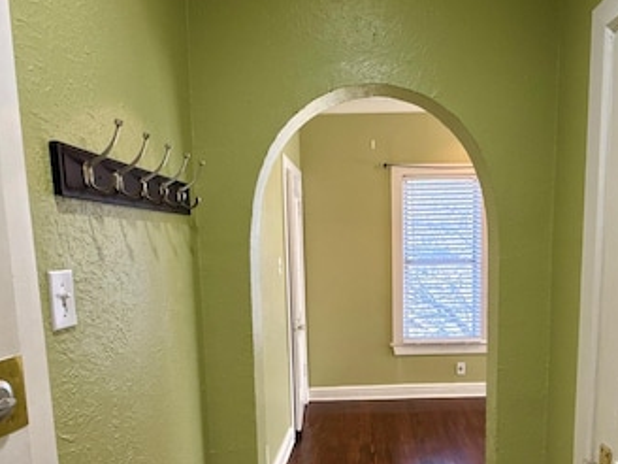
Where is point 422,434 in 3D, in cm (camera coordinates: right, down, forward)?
(90, 159, 350)

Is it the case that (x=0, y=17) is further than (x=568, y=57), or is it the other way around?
(x=568, y=57)

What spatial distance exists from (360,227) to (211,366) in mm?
2835

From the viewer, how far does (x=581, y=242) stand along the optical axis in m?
1.35

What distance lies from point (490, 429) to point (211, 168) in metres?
1.37

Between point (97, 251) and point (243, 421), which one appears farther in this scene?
point (243, 421)

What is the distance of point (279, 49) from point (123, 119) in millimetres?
638

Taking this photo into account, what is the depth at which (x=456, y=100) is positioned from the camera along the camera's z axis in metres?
1.64

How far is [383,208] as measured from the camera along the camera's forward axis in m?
4.38

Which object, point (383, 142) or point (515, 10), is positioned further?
point (383, 142)

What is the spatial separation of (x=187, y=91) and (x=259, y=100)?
9.2 inches

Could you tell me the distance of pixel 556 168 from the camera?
158 centimetres

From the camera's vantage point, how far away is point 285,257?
3594mm

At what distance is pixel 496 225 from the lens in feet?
5.37

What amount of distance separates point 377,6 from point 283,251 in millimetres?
2096

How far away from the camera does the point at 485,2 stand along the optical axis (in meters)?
1.65

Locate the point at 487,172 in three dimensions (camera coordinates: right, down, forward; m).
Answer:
(0.62, -0.19, 1.64)

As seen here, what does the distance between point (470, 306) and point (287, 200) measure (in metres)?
1.97

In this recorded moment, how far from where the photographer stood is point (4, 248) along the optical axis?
0.75m

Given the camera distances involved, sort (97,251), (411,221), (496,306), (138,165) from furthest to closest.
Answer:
(411,221) > (496,306) > (138,165) > (97,251)

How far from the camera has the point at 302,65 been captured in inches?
67.3

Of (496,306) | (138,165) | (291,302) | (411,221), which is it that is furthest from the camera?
(411,221)

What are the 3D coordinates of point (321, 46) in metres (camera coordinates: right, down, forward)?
(0.06, -0.59, 1.70)
